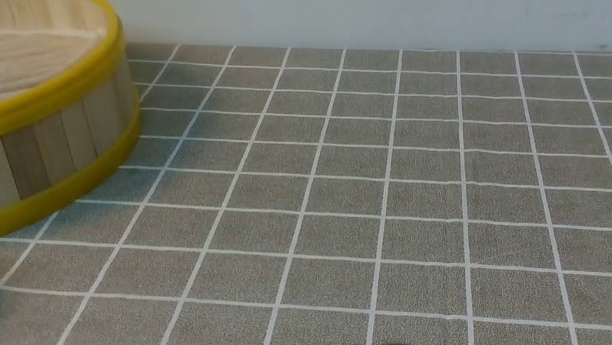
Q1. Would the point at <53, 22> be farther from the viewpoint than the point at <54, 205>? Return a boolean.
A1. true

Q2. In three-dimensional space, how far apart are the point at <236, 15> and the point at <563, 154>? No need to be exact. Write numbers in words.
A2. thirty centimetres

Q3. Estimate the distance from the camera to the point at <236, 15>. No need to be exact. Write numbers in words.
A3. sixty centimetres

